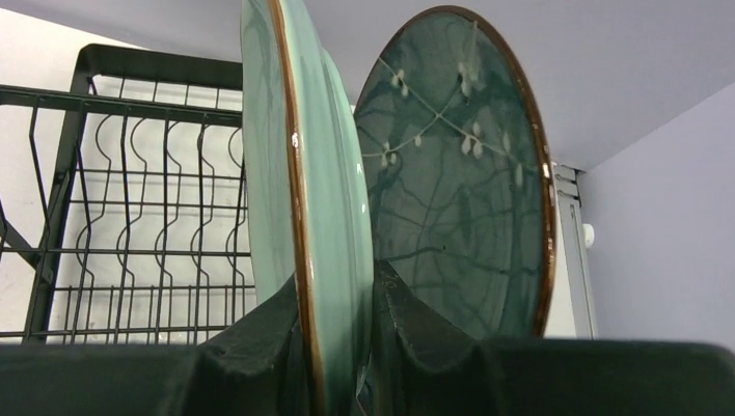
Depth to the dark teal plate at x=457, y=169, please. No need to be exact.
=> approx. 20 cm
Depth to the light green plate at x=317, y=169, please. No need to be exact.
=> approx. 11 cm
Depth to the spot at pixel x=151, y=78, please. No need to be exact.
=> approx. 50 cm
